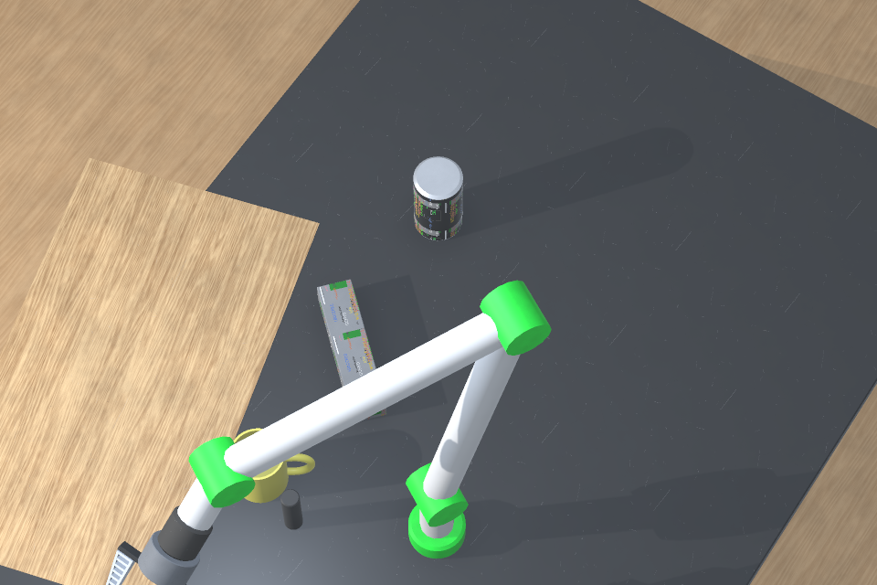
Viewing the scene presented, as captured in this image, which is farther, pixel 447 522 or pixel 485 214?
pixel 485 214

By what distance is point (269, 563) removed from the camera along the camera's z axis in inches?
115.05

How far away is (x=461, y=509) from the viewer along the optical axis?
282.0 centimetres

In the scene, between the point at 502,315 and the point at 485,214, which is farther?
the point at 485,214

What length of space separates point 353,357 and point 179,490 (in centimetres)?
28.4

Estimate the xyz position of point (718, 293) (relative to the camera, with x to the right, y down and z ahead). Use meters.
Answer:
(0.377, 0.002, 3.096)

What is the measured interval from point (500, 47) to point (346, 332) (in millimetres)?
514

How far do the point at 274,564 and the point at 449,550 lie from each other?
0.22m

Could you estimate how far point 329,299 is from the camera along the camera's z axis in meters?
3.05

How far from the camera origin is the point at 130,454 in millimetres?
2990

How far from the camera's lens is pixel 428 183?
9.953 feet

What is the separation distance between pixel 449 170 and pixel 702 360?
1.382ft

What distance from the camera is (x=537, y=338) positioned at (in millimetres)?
2484

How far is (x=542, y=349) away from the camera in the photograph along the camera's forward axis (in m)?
3.06

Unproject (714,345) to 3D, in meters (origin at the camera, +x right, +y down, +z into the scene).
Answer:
(0.368, 0.071, 3.061)

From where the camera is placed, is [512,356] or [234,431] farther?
[234,431]

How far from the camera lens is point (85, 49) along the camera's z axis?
401.1 centimetres
